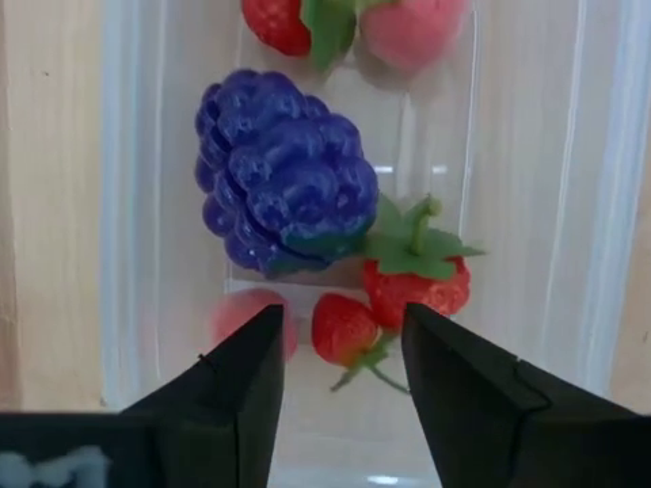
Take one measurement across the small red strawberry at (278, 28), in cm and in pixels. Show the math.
True size ≈ 1.6 cm
Endpoints: (250, 28), (305, 28)
Apparent size = 305 - 250 = 55 px
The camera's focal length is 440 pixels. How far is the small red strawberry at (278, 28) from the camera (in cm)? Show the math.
Distance from the camera = focal length * true size / apparent size = 440 * 1.6 / 55 = 12.8 cm
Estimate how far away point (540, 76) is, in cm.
14.8
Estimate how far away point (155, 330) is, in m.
0.162
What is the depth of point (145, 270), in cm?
16.0
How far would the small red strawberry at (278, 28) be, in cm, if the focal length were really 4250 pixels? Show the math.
Distance from the camera = focal length * true size / apparent size = 4250 * 1.6 / 55 = 123.6 cm
